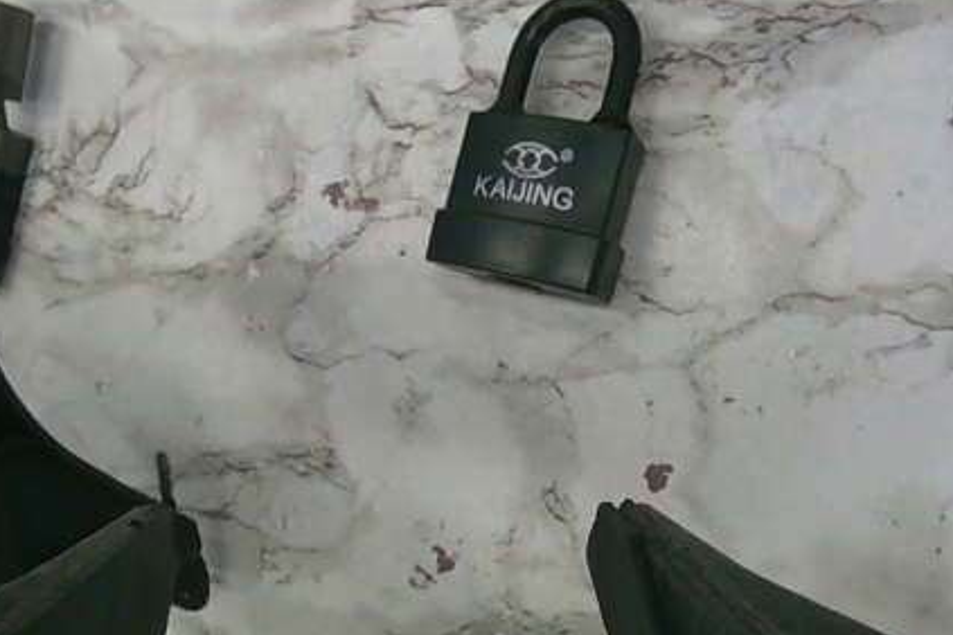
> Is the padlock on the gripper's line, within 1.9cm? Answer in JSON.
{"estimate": false}
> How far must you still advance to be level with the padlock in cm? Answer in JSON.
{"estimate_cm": 12.8}
